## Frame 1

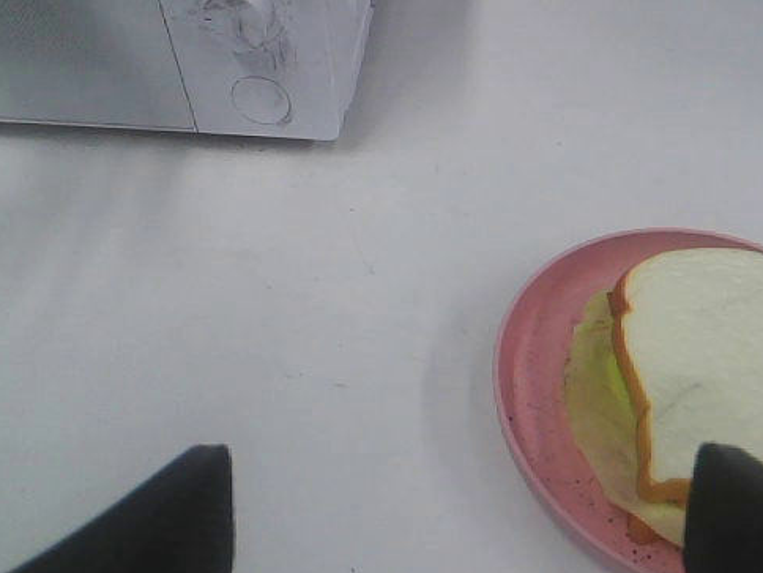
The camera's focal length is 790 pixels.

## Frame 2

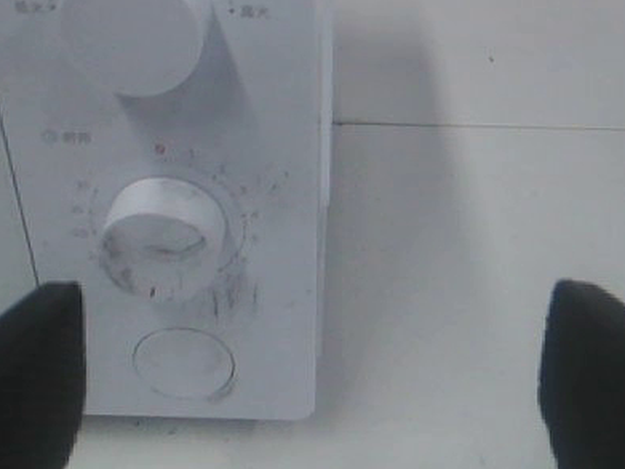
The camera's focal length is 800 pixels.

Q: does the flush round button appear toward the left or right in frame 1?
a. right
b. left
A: b.
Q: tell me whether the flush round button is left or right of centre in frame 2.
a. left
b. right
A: a.
